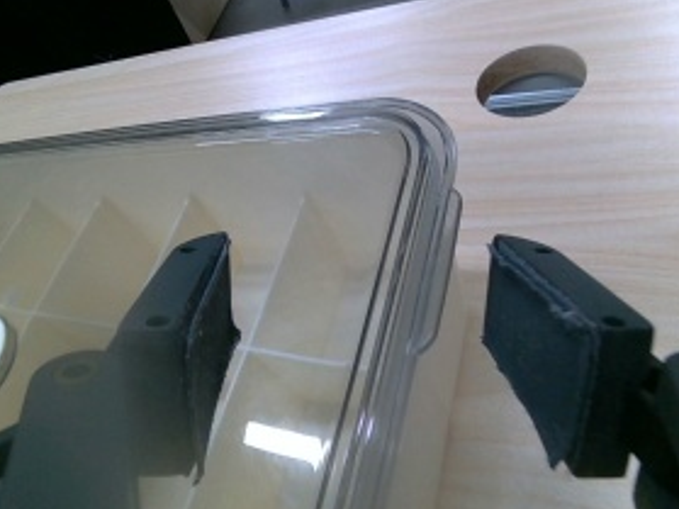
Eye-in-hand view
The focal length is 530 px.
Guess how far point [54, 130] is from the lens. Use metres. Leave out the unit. 0.425
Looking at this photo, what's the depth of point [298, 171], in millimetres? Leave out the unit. 188
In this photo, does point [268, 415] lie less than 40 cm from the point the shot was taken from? yes
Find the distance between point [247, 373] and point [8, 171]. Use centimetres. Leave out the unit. 17.9
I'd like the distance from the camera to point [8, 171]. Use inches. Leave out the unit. 10.0
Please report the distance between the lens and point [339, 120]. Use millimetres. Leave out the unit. 168
